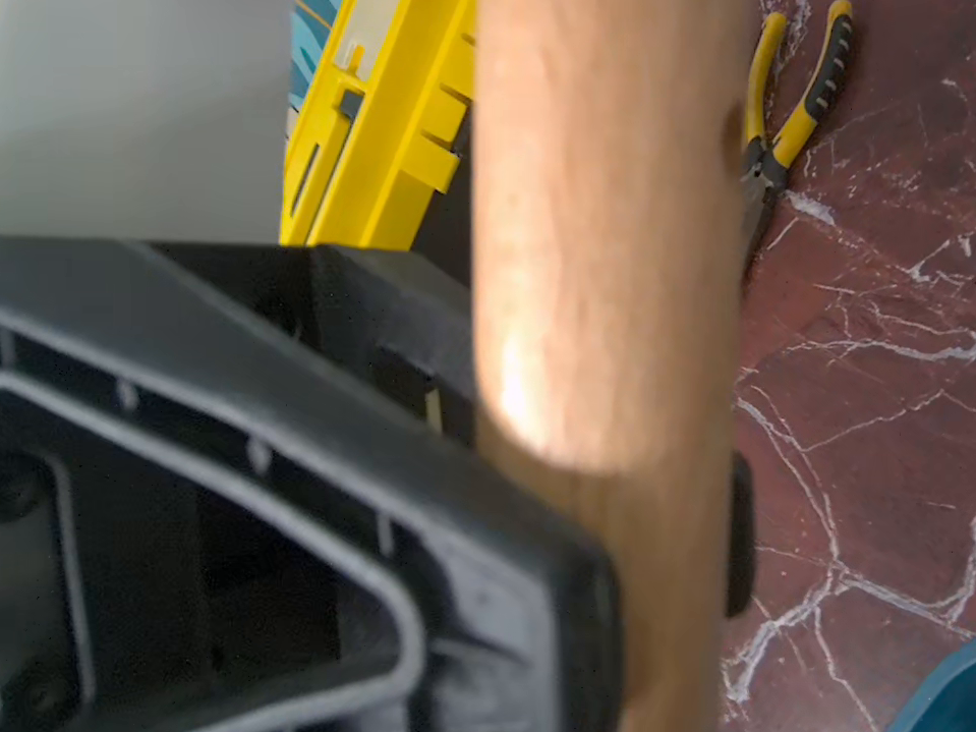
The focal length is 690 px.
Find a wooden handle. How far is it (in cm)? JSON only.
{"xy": [618, 19], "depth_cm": 5.1}
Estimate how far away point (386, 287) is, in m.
0.103
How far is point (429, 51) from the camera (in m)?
0.387
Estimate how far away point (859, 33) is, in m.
0.369
